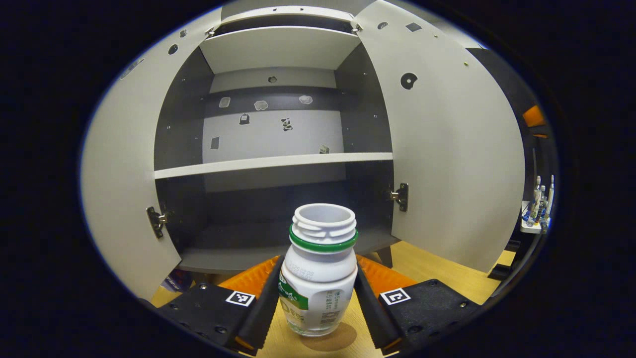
1. depth of the spot at pixel (227, 145)
In m, please.
Roughly 0.45 m.
2. Seen from the camera, which is farther off, the spot at pixel (411, 176) or the spot at pixel (196, 135)?
The spot at pixel (196, 135) is further away.
3. How much farther from the camera is the spot at pixel (361, 136) than the spot at pixel (316, 270), in m?
The gap is 0.36 m.
4. Looking at this photo, what's the depth of the spot at pixel (261, 228), in m?
I'd say 0.42 m.
5. Calculate the distance from the spot at pixel (411, 176) to the spot at pixel (316, 270). In m, please.
Close to 0.26 m.
